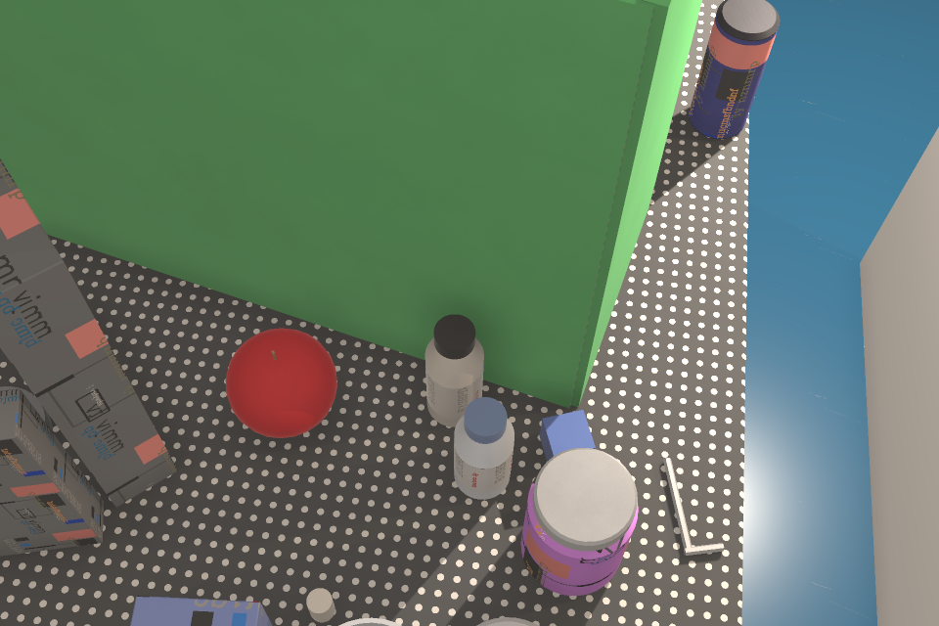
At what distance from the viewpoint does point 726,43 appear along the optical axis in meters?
0.92

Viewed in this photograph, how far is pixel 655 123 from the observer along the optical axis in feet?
2.28

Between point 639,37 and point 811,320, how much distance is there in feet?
3.94

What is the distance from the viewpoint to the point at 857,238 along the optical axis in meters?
1.72

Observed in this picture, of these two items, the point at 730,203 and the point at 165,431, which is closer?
the point at 165,431

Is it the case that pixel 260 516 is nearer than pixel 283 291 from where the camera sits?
Yes

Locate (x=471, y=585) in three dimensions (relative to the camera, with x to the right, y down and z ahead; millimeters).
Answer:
(2, 199, 802)

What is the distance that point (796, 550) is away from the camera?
1.46 meters

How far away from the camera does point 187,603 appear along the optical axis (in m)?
0.72

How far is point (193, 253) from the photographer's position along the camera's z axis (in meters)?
0.89

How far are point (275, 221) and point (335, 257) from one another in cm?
5.1

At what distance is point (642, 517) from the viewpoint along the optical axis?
0.83 metres

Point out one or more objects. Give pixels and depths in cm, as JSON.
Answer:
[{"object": "can", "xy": [733, 67], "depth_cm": 93.7}, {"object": "hex key", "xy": [682, 518], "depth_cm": 82.5}]

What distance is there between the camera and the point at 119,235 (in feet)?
2.98

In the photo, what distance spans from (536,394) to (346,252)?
19.6cm

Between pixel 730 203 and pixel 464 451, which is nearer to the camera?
pixel 464 451

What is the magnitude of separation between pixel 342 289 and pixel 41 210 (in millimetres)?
280

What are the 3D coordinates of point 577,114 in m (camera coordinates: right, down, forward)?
(0.058, -0.107, 0.590)
